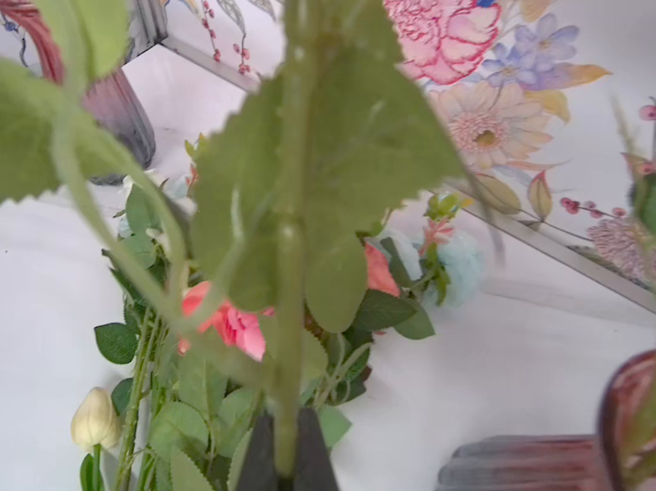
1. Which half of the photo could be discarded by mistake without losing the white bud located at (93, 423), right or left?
Right.
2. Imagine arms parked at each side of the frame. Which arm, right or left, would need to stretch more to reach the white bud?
Right.
